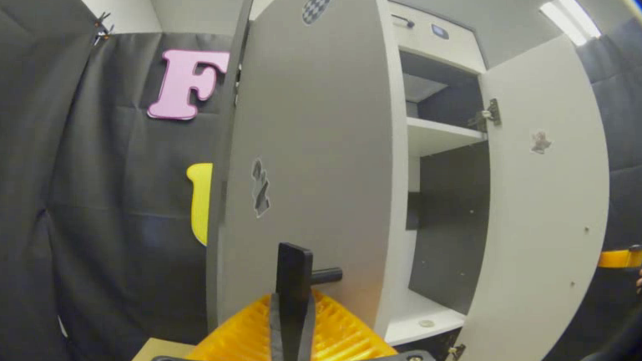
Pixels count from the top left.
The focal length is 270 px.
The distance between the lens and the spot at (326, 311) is 114 mm.
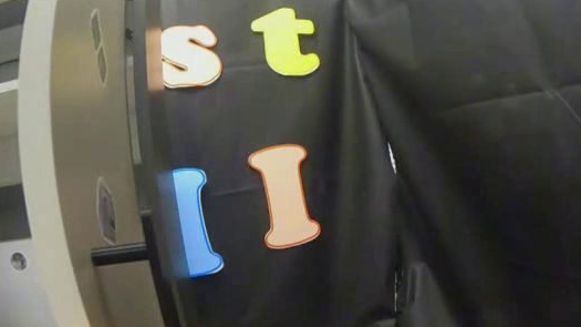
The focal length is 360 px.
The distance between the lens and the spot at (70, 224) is 121 mm.
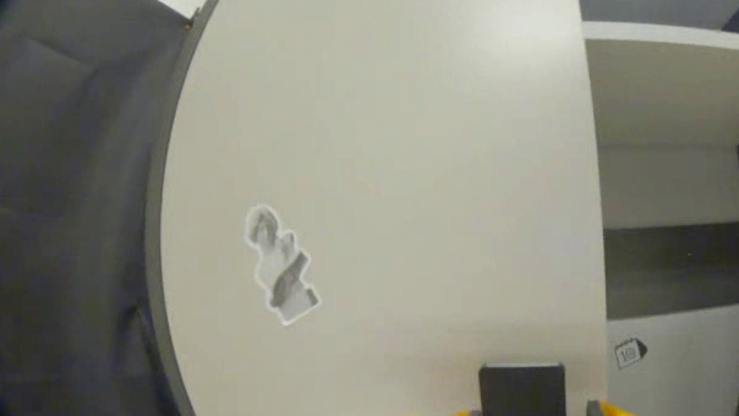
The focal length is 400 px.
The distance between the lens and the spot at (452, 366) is 157 mm.
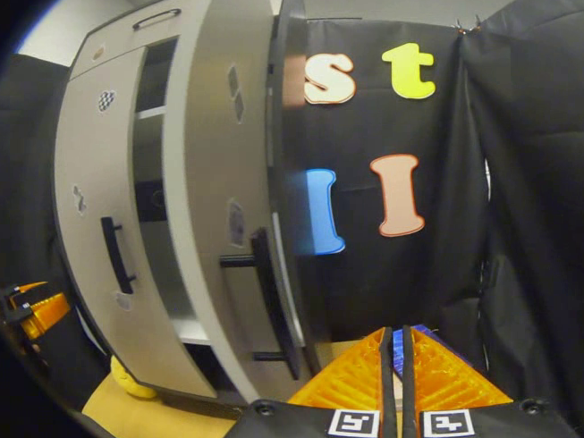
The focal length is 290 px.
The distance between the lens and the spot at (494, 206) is 809 mm.
